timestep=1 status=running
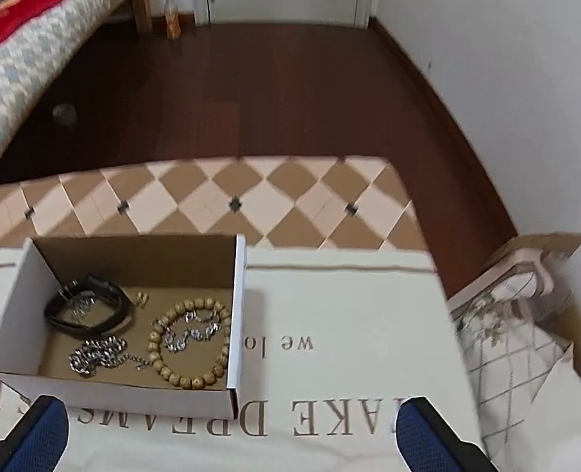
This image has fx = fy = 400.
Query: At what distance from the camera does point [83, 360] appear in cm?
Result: 27.7 cm
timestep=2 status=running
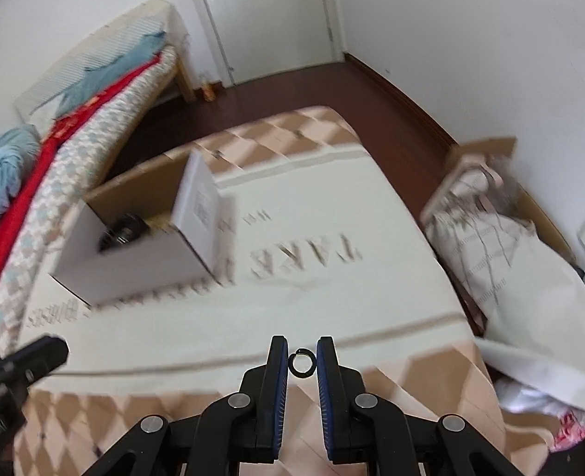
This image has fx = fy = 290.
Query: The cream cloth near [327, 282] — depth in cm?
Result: 23.5 cm
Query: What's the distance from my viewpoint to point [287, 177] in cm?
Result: 33.6 cm
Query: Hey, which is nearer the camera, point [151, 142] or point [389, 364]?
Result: point [389, 364]
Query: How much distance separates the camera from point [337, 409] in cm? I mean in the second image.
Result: 6.6 cm
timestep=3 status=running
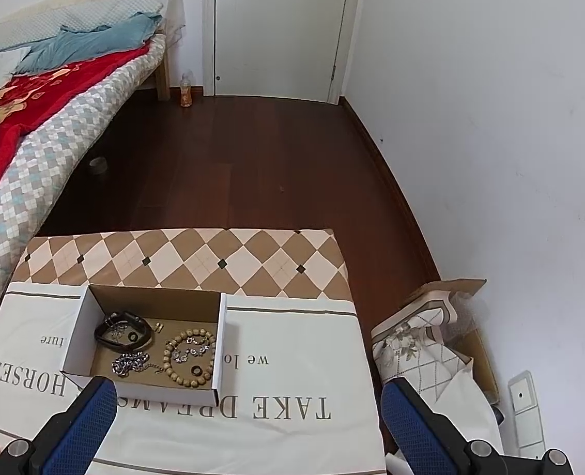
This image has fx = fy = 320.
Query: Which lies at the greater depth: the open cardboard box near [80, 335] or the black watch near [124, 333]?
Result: the black watch
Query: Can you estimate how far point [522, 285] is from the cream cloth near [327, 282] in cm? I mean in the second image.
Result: 45.3 cm
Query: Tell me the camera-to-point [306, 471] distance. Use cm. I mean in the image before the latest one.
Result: 14.4 cm
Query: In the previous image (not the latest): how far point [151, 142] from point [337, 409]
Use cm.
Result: 193.1 cm
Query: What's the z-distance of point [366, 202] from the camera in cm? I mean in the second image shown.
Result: 28.6 cm
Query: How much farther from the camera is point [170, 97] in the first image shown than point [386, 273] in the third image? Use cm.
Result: 23.4 cm
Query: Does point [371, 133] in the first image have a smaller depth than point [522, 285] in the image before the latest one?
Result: nope
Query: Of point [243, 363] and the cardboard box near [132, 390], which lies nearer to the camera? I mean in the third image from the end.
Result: the cardboard box near [132, 390]
